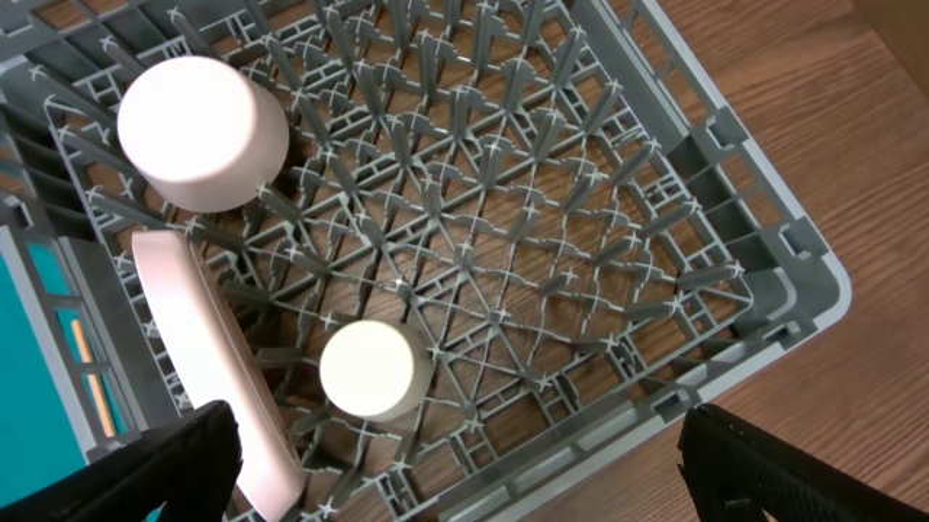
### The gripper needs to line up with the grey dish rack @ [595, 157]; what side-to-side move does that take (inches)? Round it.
5 inches to the right

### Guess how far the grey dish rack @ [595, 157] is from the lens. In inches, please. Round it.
17 inches

